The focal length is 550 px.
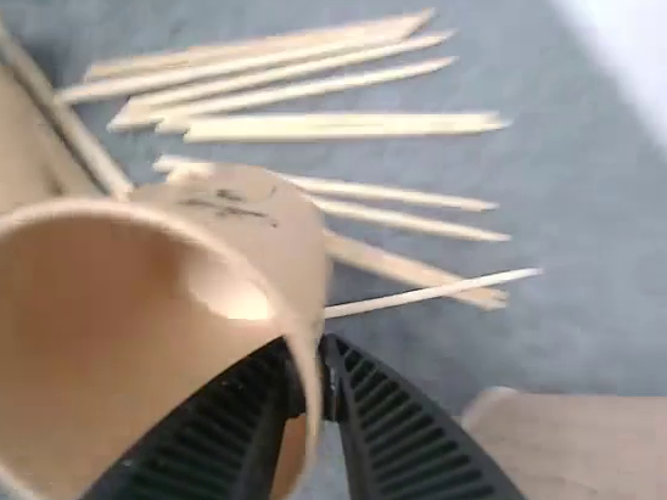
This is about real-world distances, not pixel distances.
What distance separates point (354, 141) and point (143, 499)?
0.25 m

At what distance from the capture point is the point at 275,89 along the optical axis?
29.5cm

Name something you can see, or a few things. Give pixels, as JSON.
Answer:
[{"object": "held cup", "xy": [139, 321]}]

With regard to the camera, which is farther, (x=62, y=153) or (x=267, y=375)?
(x=62, y=153)

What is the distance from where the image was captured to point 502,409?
0.28m

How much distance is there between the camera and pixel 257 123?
0.29 meters

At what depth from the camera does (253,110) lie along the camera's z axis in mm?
290

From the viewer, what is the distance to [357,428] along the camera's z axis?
10.1 centimetres

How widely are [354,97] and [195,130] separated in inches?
3.59

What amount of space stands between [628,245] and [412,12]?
20.2 cm

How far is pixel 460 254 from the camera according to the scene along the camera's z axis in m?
0.31

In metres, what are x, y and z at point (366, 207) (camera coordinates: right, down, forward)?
(0.018, -0.023, 0.301)

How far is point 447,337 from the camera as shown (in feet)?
0.99

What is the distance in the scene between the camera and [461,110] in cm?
33.1

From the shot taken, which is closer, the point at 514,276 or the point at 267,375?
the point at 267,375

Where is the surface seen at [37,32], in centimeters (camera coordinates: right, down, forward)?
(-13.9, -10.2, 26.6)

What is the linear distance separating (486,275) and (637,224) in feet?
0.40

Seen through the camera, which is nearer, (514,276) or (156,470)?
(156,470)
